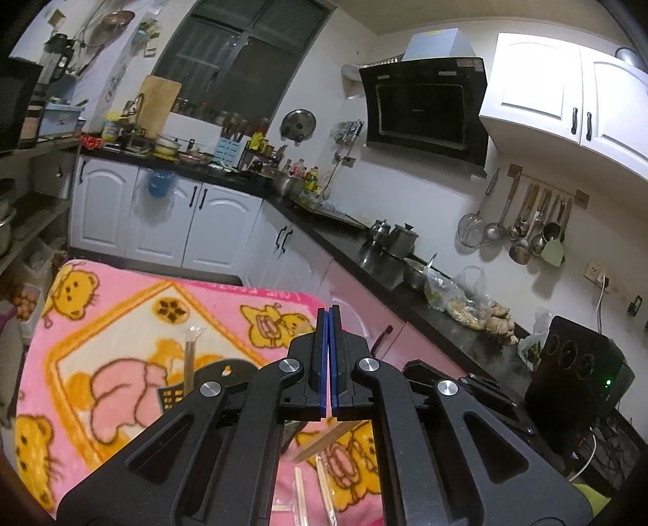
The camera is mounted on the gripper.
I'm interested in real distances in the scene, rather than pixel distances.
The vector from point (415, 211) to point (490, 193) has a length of forty-five centimetres.
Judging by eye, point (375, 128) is one hundred forty-eight centimetres from the camera.
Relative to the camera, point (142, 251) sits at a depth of one hundred twenty-seven centimetres.
